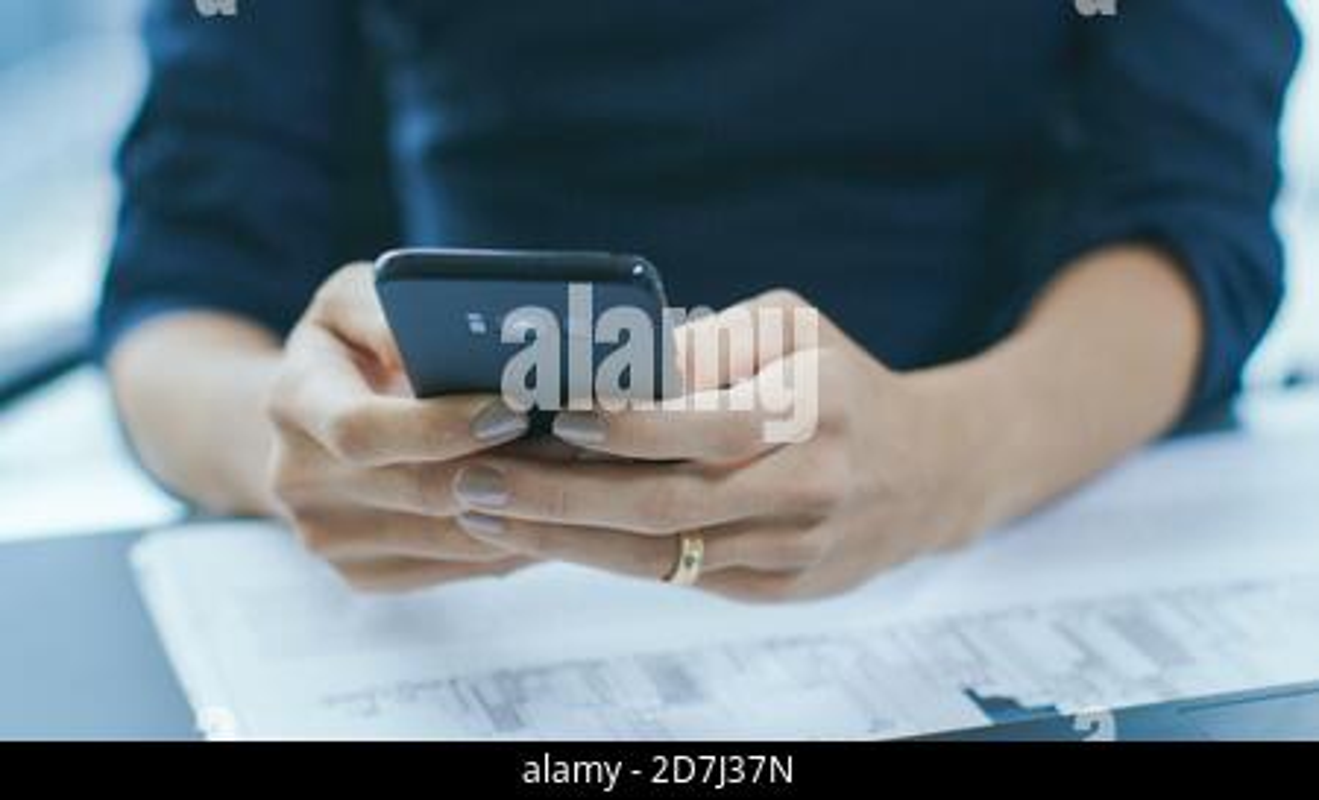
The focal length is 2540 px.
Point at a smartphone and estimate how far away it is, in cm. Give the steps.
Location: (529, 323)
Edge pixels: (382, 306), (672, 341)
Apparent span = √((672 - 382)² + (341 - 306)²) = 292 px
Real span ≈ 7.1 cm
Depth = focal length × real span / apparent span = 2540 × 7.1 / 292 = 61.8 cm
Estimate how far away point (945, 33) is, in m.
0.88
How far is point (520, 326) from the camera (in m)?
0.62
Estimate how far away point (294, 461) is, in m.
0.72
